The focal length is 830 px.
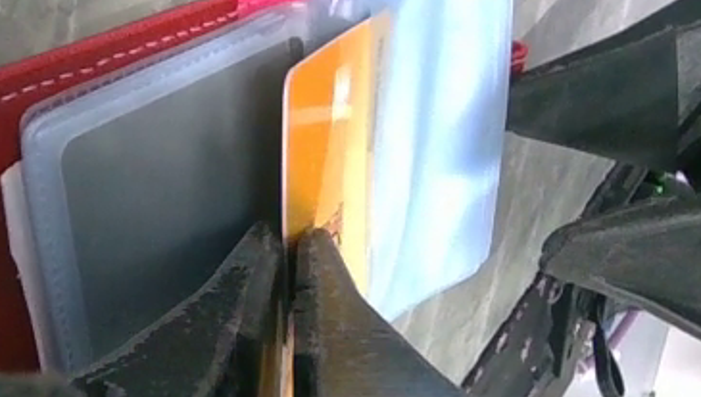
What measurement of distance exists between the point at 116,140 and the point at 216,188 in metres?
0.024

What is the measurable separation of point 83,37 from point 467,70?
10.6 centimetres

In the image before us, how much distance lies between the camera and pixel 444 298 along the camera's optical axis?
27.0 cm

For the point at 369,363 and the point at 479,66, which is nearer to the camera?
the point at 369,363

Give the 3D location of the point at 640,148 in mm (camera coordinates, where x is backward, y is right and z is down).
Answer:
(-252, 87, -15)

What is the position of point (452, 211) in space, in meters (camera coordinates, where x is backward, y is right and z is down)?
(-0.213, 0.026, 0.003)

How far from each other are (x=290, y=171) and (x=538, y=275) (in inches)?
9.72

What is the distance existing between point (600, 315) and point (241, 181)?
1.040ft

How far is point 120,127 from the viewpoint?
0.118 meters

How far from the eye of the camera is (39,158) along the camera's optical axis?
0.108m

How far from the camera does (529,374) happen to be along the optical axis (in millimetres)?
389

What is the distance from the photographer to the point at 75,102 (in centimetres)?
11.1

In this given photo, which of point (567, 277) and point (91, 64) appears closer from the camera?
point (91, 64)

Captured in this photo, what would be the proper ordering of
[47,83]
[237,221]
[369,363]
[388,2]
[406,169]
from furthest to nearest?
[406,169], [388,2], [237,221], [47,83], [369,363]

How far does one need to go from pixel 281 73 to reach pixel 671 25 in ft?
0.425

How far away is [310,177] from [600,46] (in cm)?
11.9

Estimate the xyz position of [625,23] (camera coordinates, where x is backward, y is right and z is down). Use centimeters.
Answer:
(-35.7, 11.9, -7.6)

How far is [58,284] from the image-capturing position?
4.60 inches

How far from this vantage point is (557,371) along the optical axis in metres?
0.415

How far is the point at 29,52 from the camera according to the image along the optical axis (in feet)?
0.350

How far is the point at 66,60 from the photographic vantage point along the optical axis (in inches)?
4.34

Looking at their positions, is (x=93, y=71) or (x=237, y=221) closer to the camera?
(x=93, y=71)

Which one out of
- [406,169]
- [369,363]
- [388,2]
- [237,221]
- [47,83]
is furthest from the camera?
[406,169]
